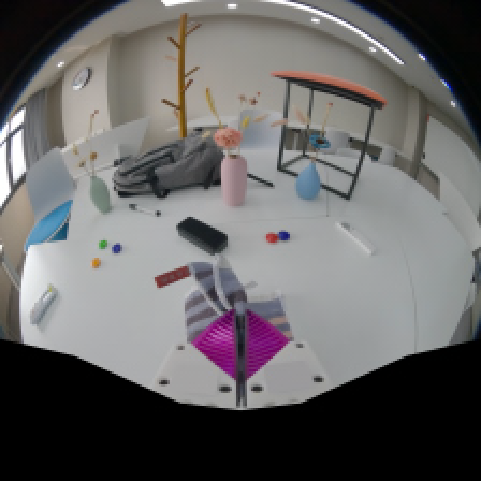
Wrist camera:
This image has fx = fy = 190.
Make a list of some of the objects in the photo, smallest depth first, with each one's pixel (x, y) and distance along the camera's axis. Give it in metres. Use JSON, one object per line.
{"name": "black case", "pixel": [209, 239], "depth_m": 0.418}
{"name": "white marker", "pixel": [357, 237], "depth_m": 0.465}
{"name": "pink vase", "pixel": [232, 168], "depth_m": 0.486}
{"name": "green vase", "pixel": [99, 194], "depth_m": 0.489}
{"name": "blue vase", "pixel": [308, 183], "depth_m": 0.573}
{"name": "gray backpack", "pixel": [192, 159], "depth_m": 0.583}

